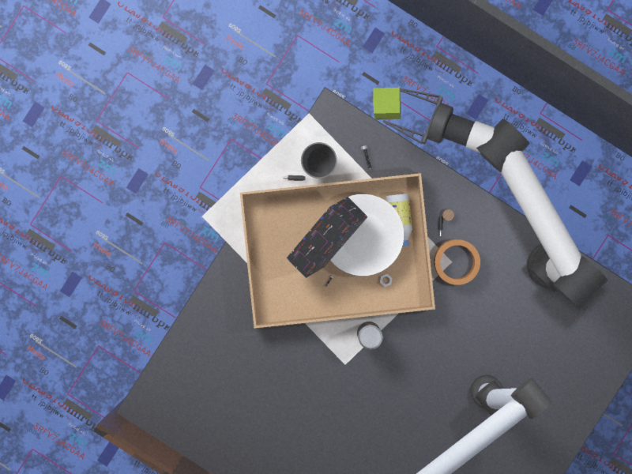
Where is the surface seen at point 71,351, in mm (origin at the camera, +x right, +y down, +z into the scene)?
(-641, 299, 4695)

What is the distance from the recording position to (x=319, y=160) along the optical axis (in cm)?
400.1

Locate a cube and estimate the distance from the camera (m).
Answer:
(387, 103), 3.783 m

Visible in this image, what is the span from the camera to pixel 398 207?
395.3cm

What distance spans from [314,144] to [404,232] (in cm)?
28.2

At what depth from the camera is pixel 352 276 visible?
400.7cm

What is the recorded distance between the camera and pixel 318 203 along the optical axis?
400.4 cm

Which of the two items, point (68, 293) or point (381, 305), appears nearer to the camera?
point (381, 305)

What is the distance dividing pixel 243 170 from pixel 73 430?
81.6 centimetres

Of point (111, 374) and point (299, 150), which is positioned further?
point (111, 374)

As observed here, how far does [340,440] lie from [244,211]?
1.835 feet

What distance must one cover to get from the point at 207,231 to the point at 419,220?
0.857 meters

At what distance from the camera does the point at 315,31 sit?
15.351 ft

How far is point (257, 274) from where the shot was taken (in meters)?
4.007

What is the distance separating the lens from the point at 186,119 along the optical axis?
468.4 centimetres

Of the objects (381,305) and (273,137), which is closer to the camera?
(381,305)

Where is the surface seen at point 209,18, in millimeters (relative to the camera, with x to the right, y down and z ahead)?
(-278, -571, 4679)

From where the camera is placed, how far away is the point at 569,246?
3.717 m
